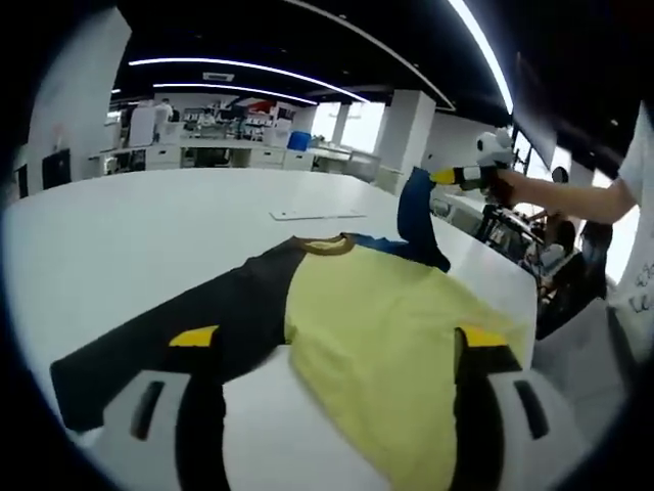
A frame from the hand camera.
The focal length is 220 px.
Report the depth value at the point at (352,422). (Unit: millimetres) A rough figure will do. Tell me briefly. Looks like 137 mm.
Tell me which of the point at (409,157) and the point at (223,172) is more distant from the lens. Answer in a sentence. That's the point at (409,157).
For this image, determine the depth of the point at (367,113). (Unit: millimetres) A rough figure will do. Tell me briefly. 5509 mm.
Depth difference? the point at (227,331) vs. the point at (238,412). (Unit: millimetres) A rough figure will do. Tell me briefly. 71 mm farther.
